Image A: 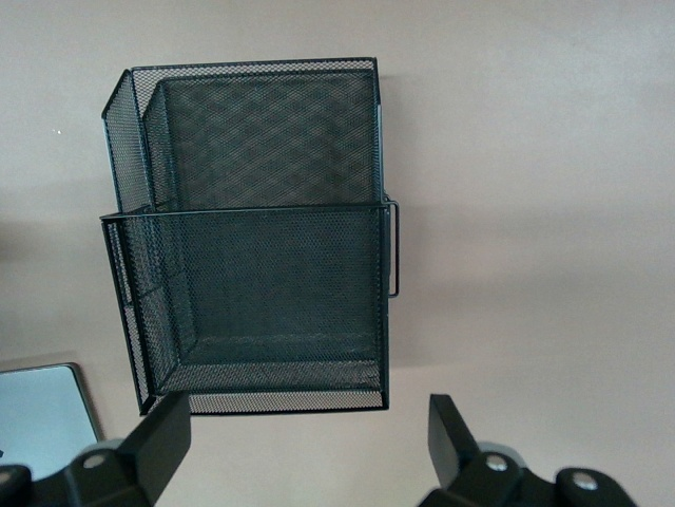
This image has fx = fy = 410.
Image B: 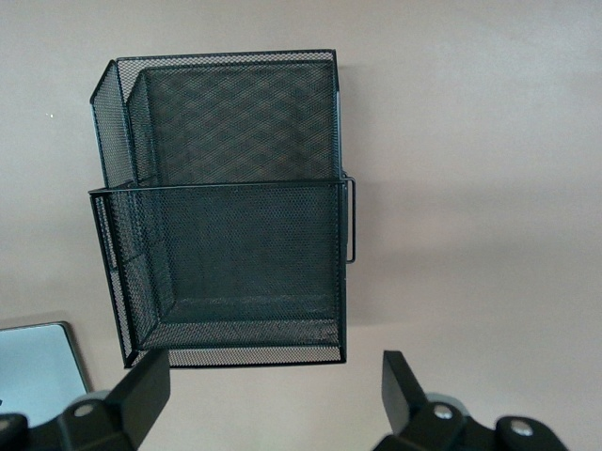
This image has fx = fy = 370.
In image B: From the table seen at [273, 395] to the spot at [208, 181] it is 0.353 meters.
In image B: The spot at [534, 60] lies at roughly 0.452 meters from the camera.
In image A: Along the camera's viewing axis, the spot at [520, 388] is 0.555 meters out.
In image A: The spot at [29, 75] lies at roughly 0.463 meters from the camera.
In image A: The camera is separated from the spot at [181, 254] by 0.502 meters.
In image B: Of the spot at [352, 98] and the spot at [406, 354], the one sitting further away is the spot at [406, 354].
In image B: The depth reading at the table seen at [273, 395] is 0.583 meters.
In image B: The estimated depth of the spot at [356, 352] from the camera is 0.562 meters.
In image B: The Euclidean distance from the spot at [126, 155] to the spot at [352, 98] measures 0.282 meters.
